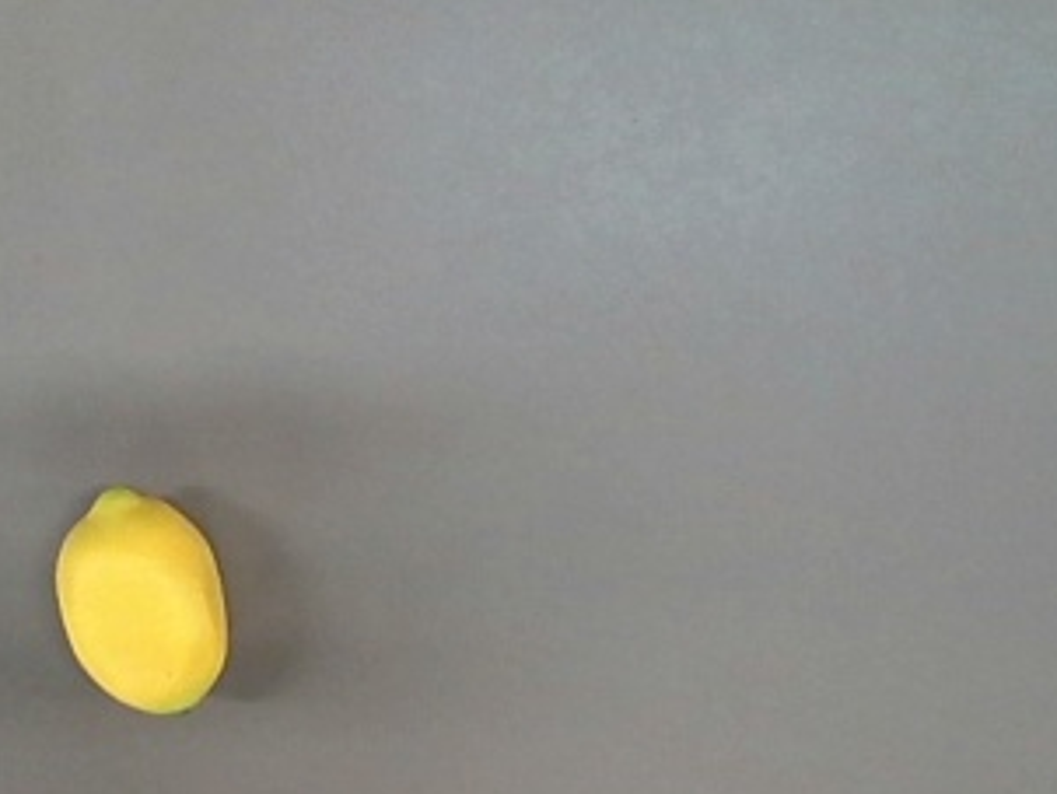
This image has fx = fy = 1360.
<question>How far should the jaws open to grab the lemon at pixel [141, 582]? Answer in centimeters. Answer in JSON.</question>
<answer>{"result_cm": 6.1}</answer>
